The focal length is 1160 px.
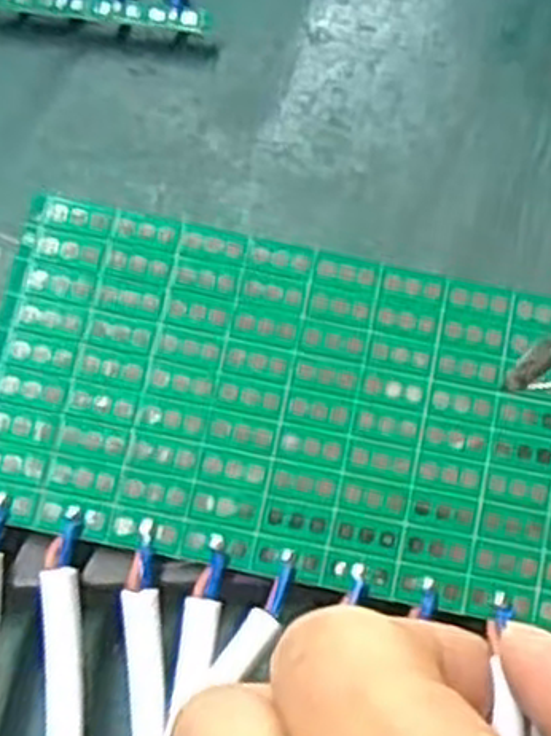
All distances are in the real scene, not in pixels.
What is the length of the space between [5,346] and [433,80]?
0.122 meters

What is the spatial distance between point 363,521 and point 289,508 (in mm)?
14

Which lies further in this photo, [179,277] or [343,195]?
[343,195]

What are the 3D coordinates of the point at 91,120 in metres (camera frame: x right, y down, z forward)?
(-0.041, -0.056, 0.269)

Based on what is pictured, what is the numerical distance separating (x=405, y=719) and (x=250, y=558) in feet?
0.193

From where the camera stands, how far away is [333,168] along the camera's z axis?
262 millimetres

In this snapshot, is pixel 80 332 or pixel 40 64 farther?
pixel 40 64

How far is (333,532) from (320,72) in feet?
0.397

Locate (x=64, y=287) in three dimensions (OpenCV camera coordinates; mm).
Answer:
(-38, -15, 217)

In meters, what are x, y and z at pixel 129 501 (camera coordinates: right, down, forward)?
(-0.025, 0.024, 0.206)

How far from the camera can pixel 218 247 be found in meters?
0.220

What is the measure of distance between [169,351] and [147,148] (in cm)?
7.1

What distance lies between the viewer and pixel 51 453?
0.682 ft

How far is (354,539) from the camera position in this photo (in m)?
0.204

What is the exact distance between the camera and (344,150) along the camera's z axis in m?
0.265

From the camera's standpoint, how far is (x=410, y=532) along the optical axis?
0.671 feet

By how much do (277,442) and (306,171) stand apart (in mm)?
79

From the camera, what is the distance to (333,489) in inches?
8.17

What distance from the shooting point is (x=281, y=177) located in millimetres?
262

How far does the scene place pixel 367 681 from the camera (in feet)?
0.514
